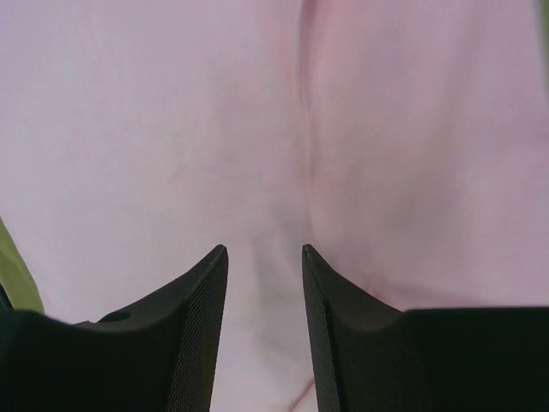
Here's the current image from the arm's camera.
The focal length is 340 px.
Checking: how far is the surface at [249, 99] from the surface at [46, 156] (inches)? 5.7 inches.
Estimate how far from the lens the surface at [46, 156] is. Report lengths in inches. 8.5 inches.
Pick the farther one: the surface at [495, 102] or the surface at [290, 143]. The surface at [290, 143].
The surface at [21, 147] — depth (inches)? 8.7 inches.
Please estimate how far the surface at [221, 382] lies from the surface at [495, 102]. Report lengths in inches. 8.7 inches.
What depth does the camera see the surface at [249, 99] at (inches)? 6.6 inches.
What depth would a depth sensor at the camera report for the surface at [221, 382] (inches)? 8.8 inches.
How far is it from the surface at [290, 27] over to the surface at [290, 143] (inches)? 2.1 inches.
